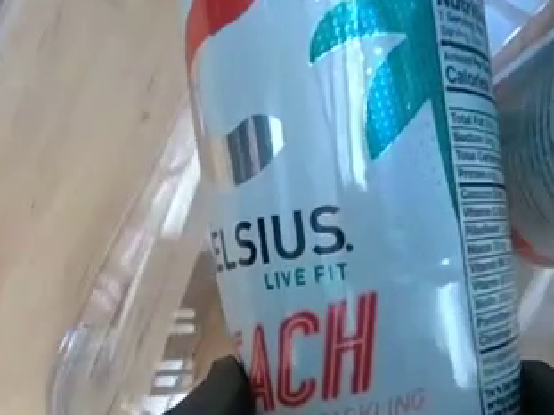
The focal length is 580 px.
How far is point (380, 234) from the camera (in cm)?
8.3
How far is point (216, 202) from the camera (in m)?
0.094
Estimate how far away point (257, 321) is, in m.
0.089
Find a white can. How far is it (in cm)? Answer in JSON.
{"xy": [364, 234], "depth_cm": 8.3}
